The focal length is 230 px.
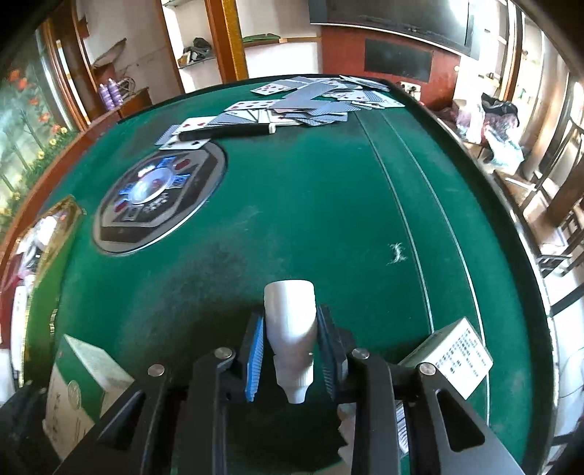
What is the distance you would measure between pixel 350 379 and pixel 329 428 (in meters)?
0.056

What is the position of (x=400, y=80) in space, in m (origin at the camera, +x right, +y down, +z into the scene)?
(0.787, -1.208, 1.082)

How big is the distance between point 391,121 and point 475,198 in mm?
172

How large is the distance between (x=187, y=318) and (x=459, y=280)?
0.198m

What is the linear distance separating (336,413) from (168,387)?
8.8 centimetres

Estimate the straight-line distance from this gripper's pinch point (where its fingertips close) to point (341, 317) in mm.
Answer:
31

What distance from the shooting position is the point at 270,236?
167 mm

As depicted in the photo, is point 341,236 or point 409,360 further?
point 341,236

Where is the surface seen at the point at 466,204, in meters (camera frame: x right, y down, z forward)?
(0.179, -0.048, 0.170)

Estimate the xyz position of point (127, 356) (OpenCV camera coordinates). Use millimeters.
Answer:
(-119, 77, 121)

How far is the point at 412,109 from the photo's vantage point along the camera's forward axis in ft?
0.979

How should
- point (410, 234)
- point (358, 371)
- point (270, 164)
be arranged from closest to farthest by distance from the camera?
1. point (358, 371)
2. point (410, 234)
3. point (270, 164)

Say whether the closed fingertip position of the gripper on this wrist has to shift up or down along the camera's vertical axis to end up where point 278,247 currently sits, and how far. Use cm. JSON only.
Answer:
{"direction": "up", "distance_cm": 4.0}

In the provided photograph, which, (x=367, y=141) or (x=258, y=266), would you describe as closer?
(x=258, y=266)

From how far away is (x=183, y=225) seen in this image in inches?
7.19

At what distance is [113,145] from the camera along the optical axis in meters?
0.358

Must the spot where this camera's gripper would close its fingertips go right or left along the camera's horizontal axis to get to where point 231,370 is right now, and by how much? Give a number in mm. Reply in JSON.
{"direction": "left", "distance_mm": 22}

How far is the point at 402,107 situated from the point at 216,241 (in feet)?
1.277

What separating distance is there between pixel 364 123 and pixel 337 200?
0.554 feet

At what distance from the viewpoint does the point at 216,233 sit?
0.569 feet

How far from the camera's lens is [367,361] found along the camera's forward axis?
72mm

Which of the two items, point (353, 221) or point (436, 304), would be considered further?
point (353, 221)

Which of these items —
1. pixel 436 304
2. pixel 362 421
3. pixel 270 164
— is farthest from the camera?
pixel 270 164

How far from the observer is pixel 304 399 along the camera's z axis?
0.102 metres

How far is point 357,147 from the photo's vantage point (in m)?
0.225

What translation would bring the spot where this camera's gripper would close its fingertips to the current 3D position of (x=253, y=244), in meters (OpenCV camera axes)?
(-0.027, -0.043, 0.035)

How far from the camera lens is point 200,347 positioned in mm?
125
